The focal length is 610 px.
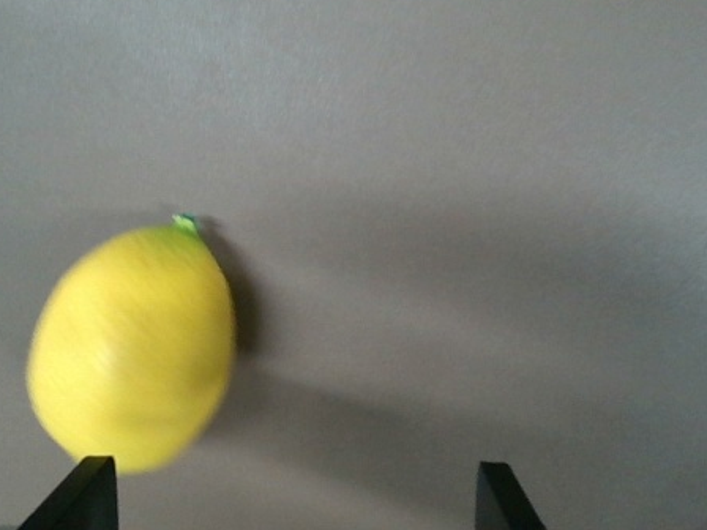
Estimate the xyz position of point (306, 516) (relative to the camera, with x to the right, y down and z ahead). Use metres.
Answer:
(-0.020, 0.107, 0.260)

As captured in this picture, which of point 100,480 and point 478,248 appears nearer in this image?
point 100,480

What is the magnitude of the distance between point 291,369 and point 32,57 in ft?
0.515

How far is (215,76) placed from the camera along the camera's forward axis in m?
0.226

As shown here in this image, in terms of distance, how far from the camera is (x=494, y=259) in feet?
0.772

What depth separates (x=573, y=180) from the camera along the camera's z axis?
0.228 meters

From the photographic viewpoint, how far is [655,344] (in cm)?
23.9

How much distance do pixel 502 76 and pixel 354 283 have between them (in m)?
0.094

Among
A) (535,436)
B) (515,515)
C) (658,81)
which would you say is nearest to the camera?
(515,515)

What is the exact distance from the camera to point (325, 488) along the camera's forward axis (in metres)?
0.257

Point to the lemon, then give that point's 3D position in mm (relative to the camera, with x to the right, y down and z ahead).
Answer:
(133, 346), at (-70, 26, 192)

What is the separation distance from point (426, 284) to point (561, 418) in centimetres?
7.7

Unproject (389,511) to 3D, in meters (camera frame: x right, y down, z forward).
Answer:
(0.015, 0.104, 0.258)

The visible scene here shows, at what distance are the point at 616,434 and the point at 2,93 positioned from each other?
27.6 centimetres

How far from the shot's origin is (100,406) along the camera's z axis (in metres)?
0.191

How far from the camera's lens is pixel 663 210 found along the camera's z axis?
229mm

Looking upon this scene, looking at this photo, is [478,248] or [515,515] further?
[478,248]

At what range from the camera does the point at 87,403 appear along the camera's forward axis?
19.1cm
